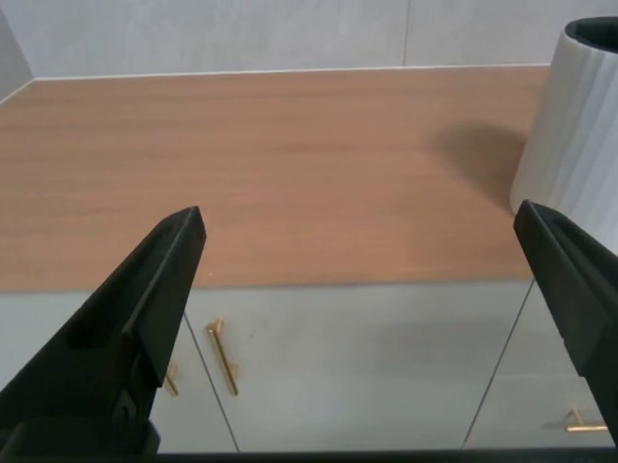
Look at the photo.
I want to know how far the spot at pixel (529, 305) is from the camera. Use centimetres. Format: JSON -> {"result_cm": 48.5}
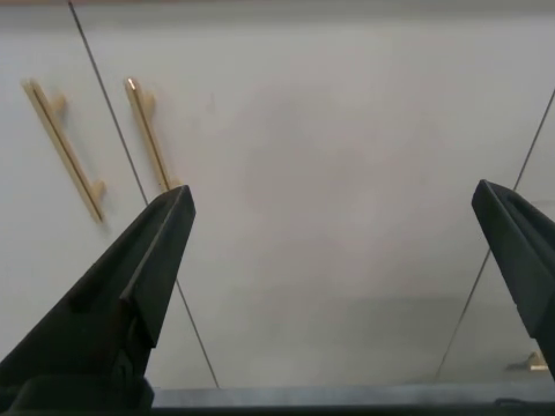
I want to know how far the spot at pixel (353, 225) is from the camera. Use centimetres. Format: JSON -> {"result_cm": 42.0}
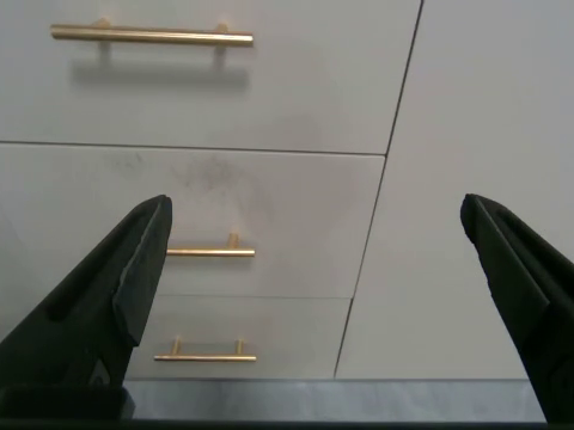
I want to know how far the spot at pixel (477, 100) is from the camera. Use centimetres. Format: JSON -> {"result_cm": 38.8}
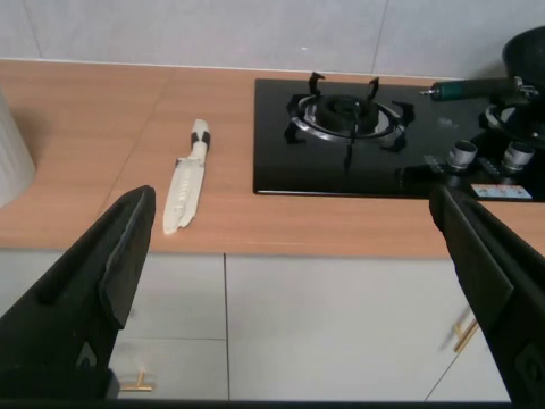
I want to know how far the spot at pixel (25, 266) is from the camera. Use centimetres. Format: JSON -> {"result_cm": 50.6}
